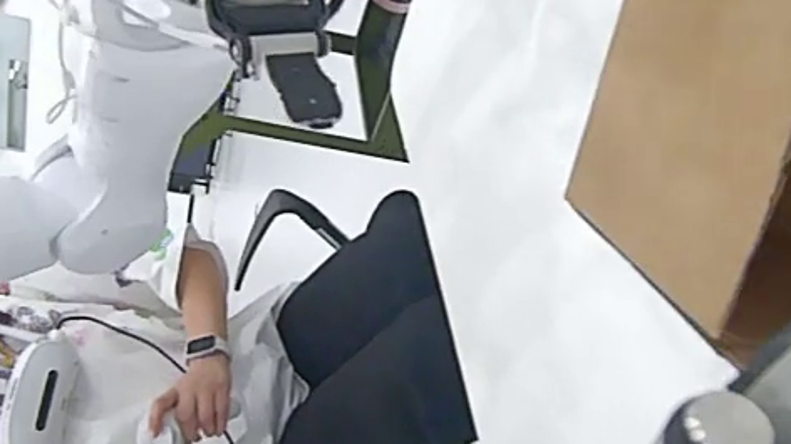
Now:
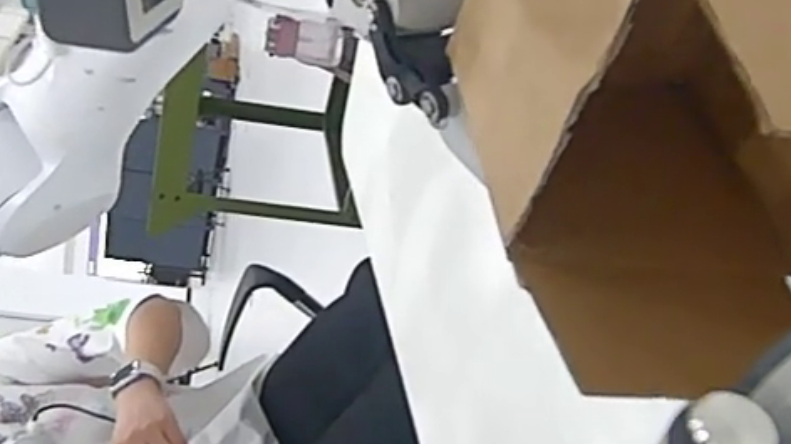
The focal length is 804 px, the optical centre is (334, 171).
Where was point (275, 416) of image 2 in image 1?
[292, 343]
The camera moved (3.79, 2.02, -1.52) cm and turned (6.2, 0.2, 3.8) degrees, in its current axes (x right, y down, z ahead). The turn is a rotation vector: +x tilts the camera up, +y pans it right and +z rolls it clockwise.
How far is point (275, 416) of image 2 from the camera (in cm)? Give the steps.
Match in image 1: (292, 343)
Lens distortion: small
Without the rotation = (292, 343) rotated by (-6.2, -0.2, -3.8) degrees = (303, 439)
Parallax in x = 303 - 275 = 28 px
Pixels from centre = 303 - 334 = -31 px
Depth = (focal length * move right - pixels from centre * move ahead) / parallax = (804 * 3.79 - (-31) * (-1.52)) / 28 = (3047.16 - 47.12) / 28 = 3000.04 / 28 = 107.1 cm
